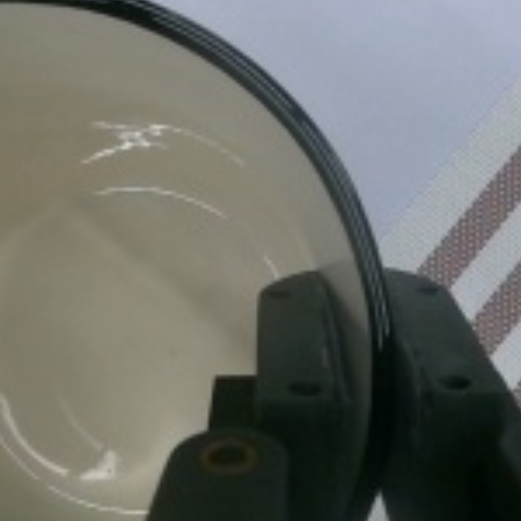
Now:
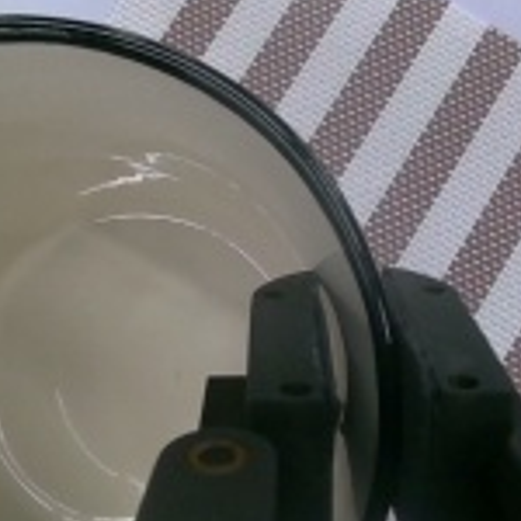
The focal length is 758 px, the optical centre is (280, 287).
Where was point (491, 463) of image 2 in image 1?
on the gripper
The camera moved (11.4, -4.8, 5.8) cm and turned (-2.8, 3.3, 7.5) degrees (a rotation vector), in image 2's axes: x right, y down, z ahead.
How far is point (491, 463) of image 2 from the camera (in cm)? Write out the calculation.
Same point in image 1: it moves with the camera, so can't triangulate
Estimated depth ≈ 7.4 cm
